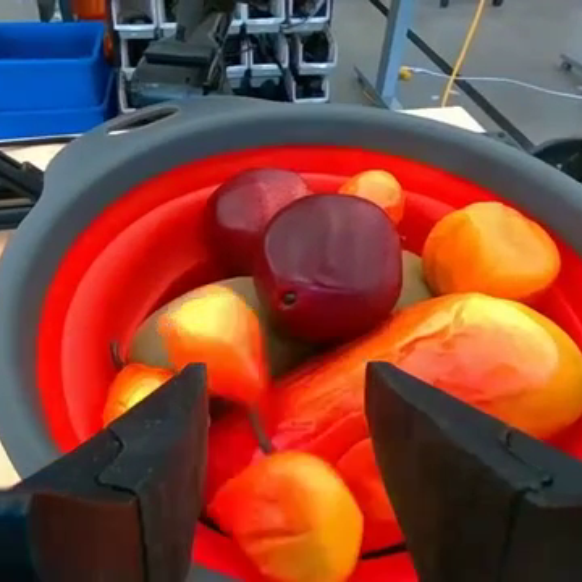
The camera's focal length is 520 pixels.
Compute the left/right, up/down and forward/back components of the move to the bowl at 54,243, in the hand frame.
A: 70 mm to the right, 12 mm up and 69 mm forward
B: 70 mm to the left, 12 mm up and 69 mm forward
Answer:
B: 70 mm to the left, 12 mm up and 69 mm forward
